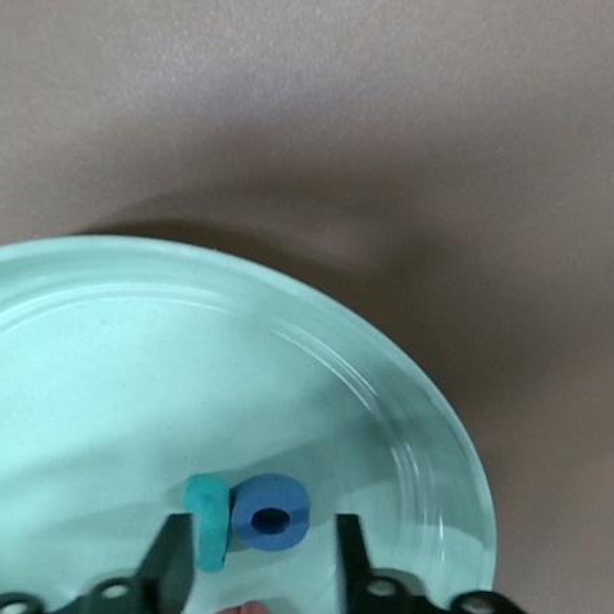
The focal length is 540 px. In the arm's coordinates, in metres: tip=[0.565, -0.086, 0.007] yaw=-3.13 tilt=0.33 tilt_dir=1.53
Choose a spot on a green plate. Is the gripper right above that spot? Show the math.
Green plate: pixel (43, 388)
Going straight down, the gripper lands at: (262, 540)
Offset right in the picture ≈ -0.060 m
Offset up in the picture ≈ 0.050 m
Picture right, in the arm's axes = (cos(yaw), sin(yaw)) = (cos(-3.13), sin(-3.13)) = (-1.000, -0.012)
Picture up, in the arm's axes = (-sin(yaw), cos(yaw)) = (0.012, -1.000)
Move = offset right · picture right + offset up · picture up = -0.060 · (-1.000, -0.012) + 0.050 · (0.012, -1.000) = (0.061, -0.049) m
Target = tip + move = (0.565, -0.086) + (0.061, -0.049) = (0.626, -0.135) m
Distance to move = √(0.061² + (-0.049)²) = 0.078 m
Lined up (within 0.02 m)? 0.078 ≥ 0.02, so no
